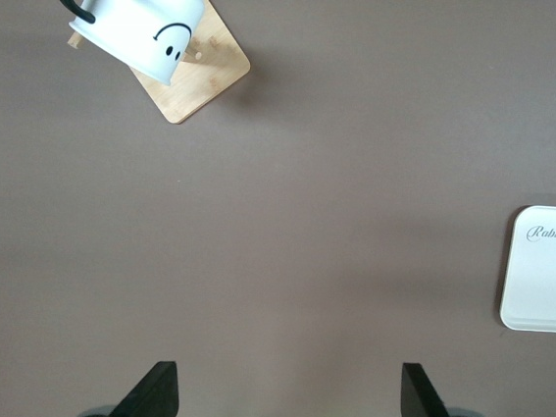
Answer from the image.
Before approaching the white cup, the arm must first move 5.4 in left and 8.9 in up.
In camera coordinates, the white cup has a depth of 13.0 in.
